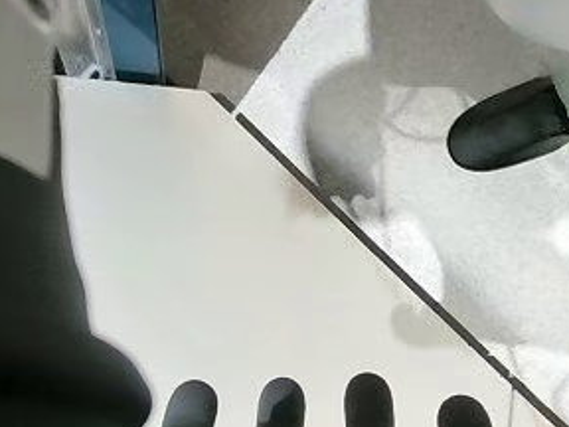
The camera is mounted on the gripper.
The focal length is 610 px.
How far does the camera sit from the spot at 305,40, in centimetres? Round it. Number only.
67
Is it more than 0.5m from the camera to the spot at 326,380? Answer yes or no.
no
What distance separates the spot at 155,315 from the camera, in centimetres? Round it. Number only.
30
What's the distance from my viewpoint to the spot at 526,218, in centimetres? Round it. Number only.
61
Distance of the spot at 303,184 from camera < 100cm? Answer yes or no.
yes
